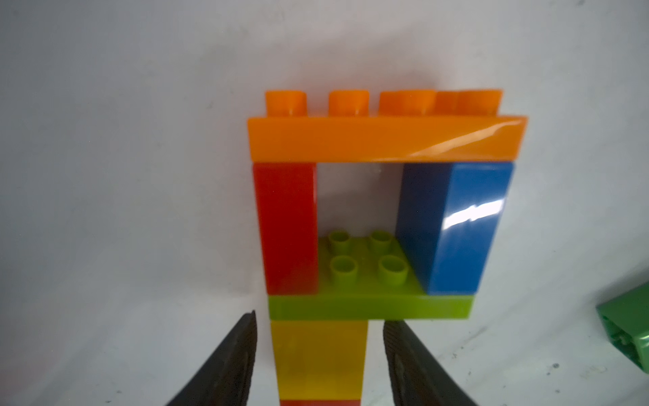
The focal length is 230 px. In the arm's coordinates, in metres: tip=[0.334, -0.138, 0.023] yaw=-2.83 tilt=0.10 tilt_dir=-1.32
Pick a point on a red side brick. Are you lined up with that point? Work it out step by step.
Red side brick: at (286, 228)
Where the gripper would land: (321, 326)
Gap right in the image ≈ -0.009 m
Gap up in the image ≈ 0.053 m
Image right, in the arm's axes = (cos(yaw), sin(yaw)) = (cos(-2.83), sin(-2.83)) = (-0.952, -0.307)
Image up, in the arm's axes = (-sin(yaw), cos(yaw)) = (0.307, -0.952)
Move = gap right × image right + gap up × image up = -0.009 × (-0.952, -0.307) + 0.053 × (0.307, -0.952) = (0.025, -0.048) m
Goal = tip + move = (0.334, -0.138) + (0.025, -0.048) = (0.359, -0.186) m
Distance to move = √(0.025² + (-0.048)²) = 0.054 m
Lined up (within 0.02 m)? 0.054 ≥ 0.02, so no
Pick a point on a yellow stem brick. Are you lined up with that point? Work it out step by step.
Yellow stem brick: at (317, 354)
Where the gripper would land: (321, 326)
Gap right in the image ≈ -0.002 m
Gap up in the image ≈ 0.007 m (measured in the arm's xy plane; from this camera angle, the point appears below the landing spot)
Image right, in the arm's axes = (cos(yaw), sin(yaw)) = (cos(-2.83), sin(-2.83)) = (-0.952, -0.307)
Image up, in the arm's axes = (-sin(yaw), cos(yaw)) = (0.307, -0.952)
Move = gap right × image right + gap up × image up = -0.002 × (-0.952, -0.307) + 0.007 × (0.307, -0.952) = (0.004, -0.006) m
Goal = tip + move = (0.334, -0.138) + (0.004, -0.006) = (0.338, -0.144) m
Distance to move = √(0.004² + (-0.006)²) = 0.007 m
Lined up (within 0.02 m)? 0.007 < 0.02, so yes
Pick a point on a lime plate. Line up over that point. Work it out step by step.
Lime plate: at (368, 307)
Where the gripper would land: (321, 326)
Gap right in the image ≈ 0.014 m
Gap up in the image ≈ 0.028 m
Image right, in the arm's axes = (cos(yaw), sin(yaw)) = (cos(-2.83), sin(-2.83)) = (-0.952, -0.307)
Image up, in the arm's axes = (-sin(yaw), cos(yaw)) = (0.307, -0.952)
Move = gap right × image right + gap up × image up = 0.014 × (-0.952, -0.307) + 0.028 × (0.307, -0.952) = (-0.005, -0.031) m
Goal = tip + move = (0.334, -0.138) + (-0.005, -0.031) = (0.329, -0.169) m
Distance to move = √((-0.005)² + (-0.031)²) = 0.031 m
Lined up to begin with (within 0.02 m)? 0.031 ≥ 0.02, so no
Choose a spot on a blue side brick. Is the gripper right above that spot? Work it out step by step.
Blue side brick: at (463, 228)
Where the gripper would land: (321, 326)
Gap right in the image ≈ 0.038 m
Gap up in the image ≈ 0.053 m
Image right, in the arm's axes = (cos(yaw), sin(yaw)) = (cos(-2.83), sin(-2.83)) = (-0.952, -0.307)
Image up, in the arm's axes = (-sin(yaw), cos(yaw)) = (0.307, -0.952)
Move = gap right × image right + gap up × image up = 0.038 × (-0.952, -0.307) + 0.053 × (0.307, -0.952) = (-0.020, -0.062) m
Goal = tip + move = (0.334, -0.138) + (-0.020, -0.062) = (0.314, -0.200) m
Distance to move = √((-0.020)² + (-0.062)²) = 0.065 m
Lined up (within 0.02 m)? 0.065 ≥ 0.02, so no
